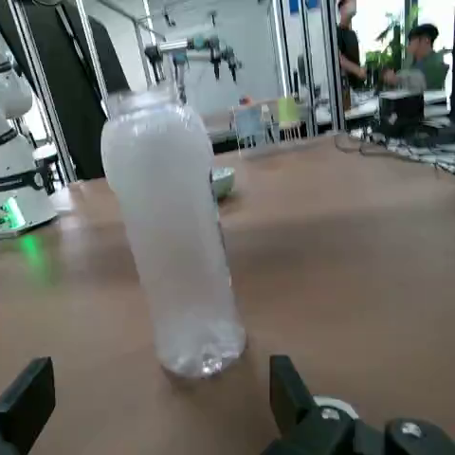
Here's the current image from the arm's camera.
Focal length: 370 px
**Question:** Quick one: gripper-relative move to the bottle seen at (157, 152), all three components?
**Answer:** Left by 0.5 inches, up by 3.8 inches, forward by 4.9 inches

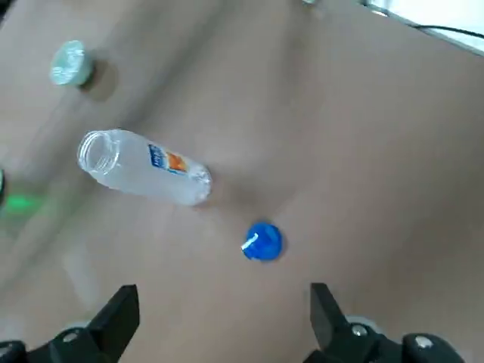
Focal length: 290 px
**Question:** Quick one: gripper-relative move to the bottle seen at (125, 162), all three components?
**Answer:** Left by 6.0 inches, up by 2.1 inches, forward by 9.9 inches

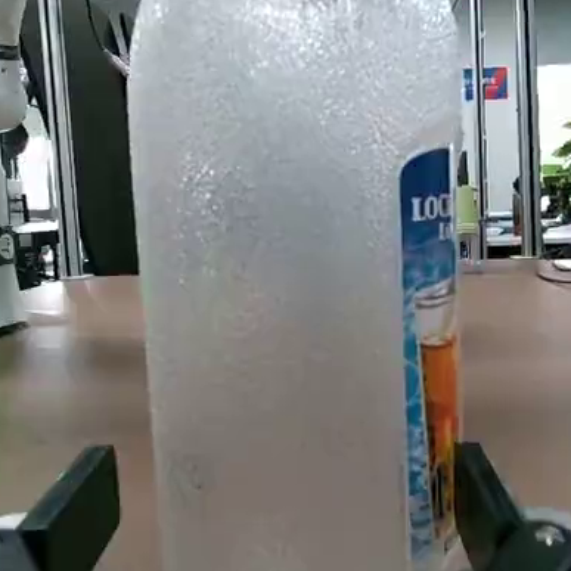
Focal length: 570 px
**Question:** Quick one: gripper-relative move to the bottle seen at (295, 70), all three components?
**Answer:** Right by 0.1 inches, up by 3.8 inches, back by 1.0 inches

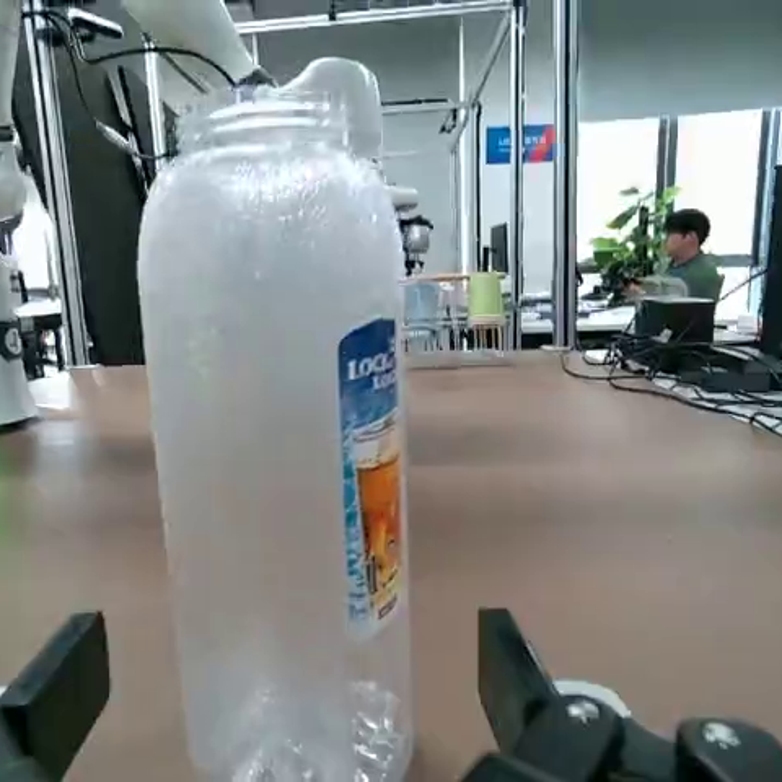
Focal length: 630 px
**Question:** Quick one: gripper-relative move to the bottle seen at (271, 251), all three components?
**Answer:** Left by 0.4 inches, up by 3.6 inches, forward by 1.4 inches

